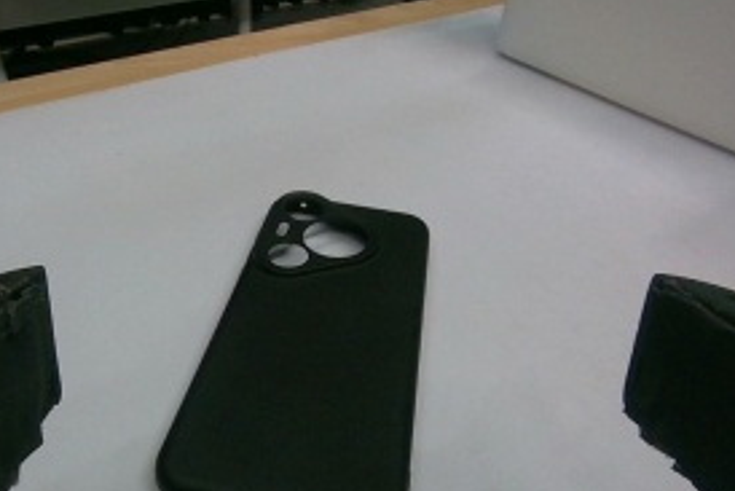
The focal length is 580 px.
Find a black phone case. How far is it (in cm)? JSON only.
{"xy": [285, 452], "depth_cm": 18.2}
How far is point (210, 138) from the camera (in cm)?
35.3
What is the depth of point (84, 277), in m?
0.255
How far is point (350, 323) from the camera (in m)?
0.225
